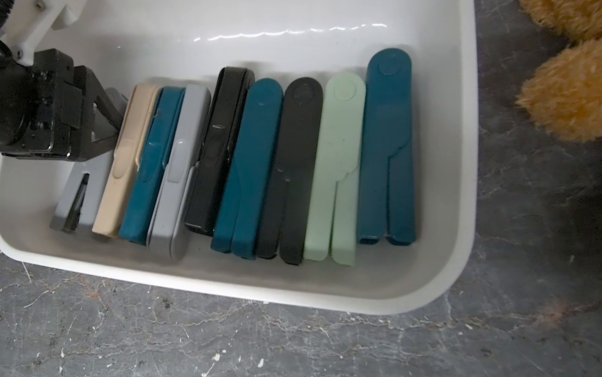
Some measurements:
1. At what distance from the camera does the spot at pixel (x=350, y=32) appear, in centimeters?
30.3
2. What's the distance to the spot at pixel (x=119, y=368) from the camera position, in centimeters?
23.3
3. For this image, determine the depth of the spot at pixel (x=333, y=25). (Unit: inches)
11.9
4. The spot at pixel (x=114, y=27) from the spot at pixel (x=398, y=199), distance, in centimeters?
29.5
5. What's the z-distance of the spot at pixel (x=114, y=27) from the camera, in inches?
11.2
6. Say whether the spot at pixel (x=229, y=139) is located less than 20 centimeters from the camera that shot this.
No.
